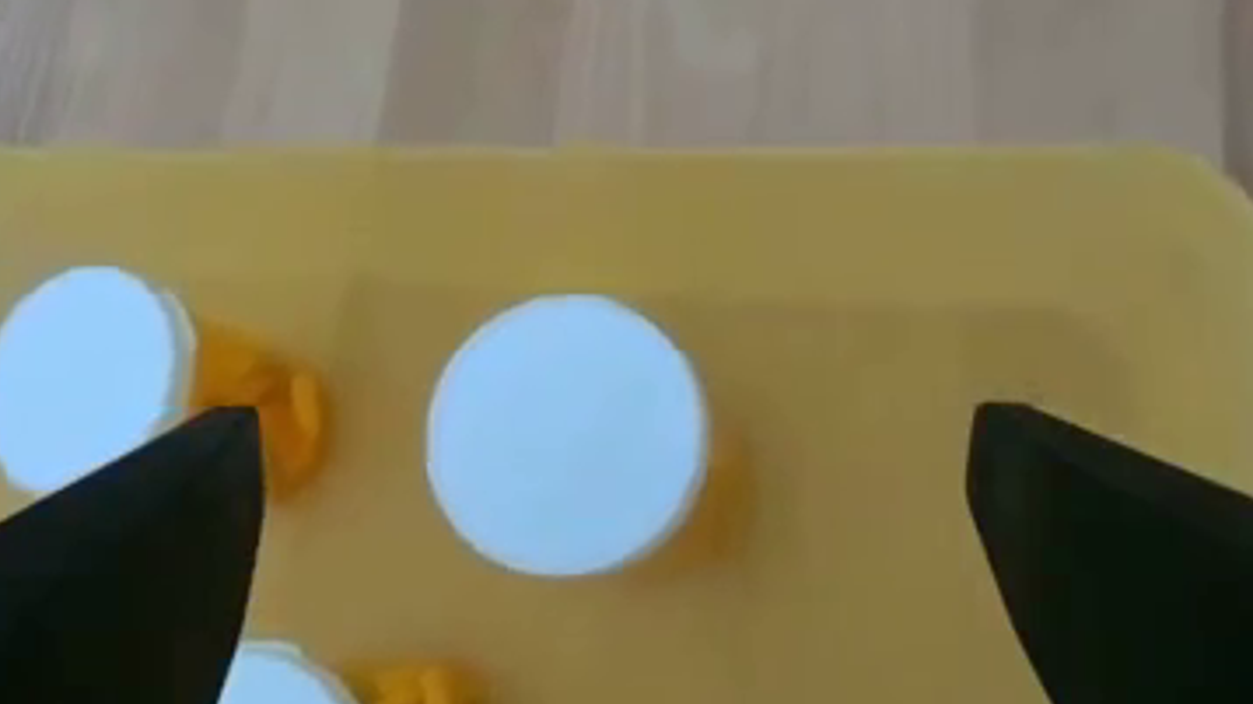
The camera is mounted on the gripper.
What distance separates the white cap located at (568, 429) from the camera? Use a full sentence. The distance between the lens and the white cap located at (568, 429) is 176 mm.
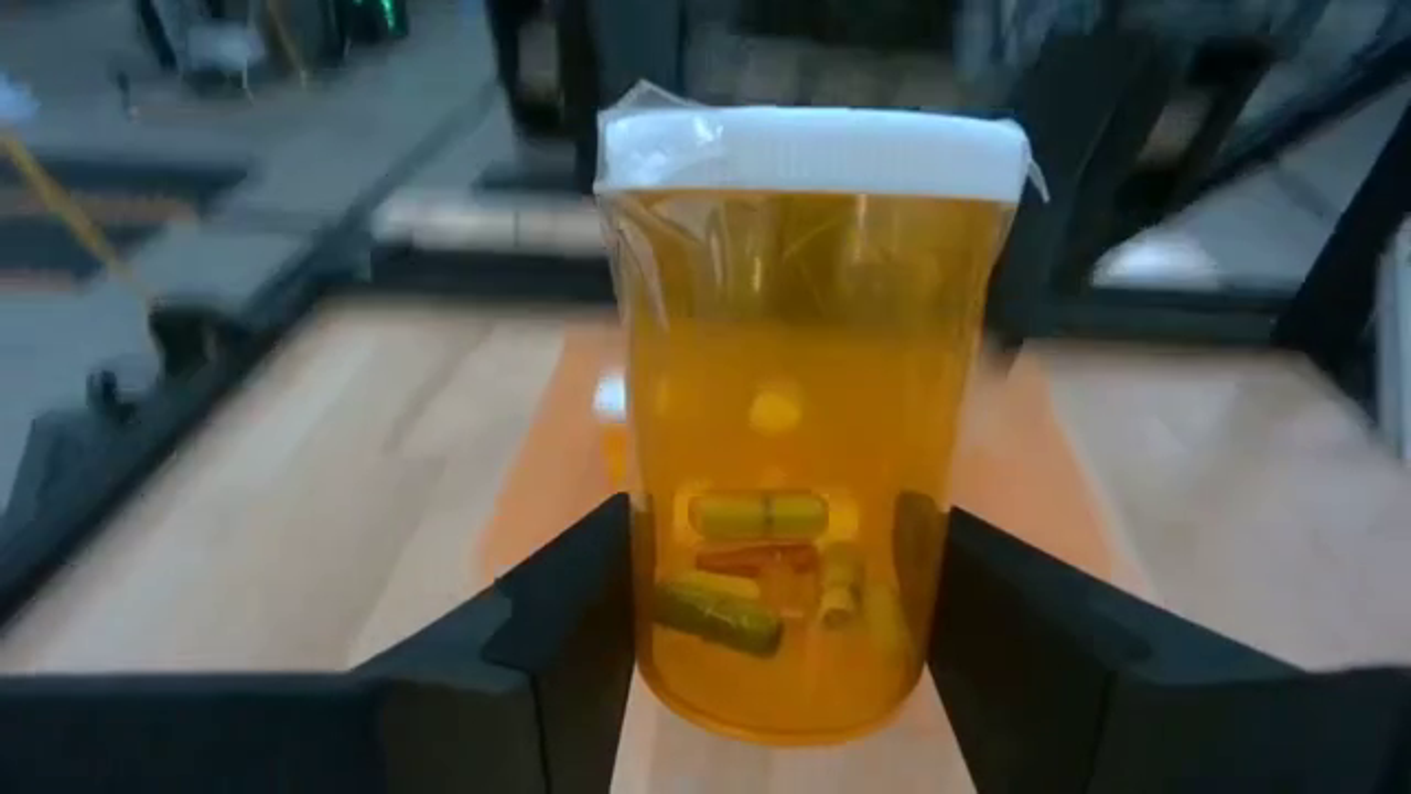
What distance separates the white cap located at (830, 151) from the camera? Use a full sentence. The distance between the lens and the white cap located at (830, 151) is 65 mm.
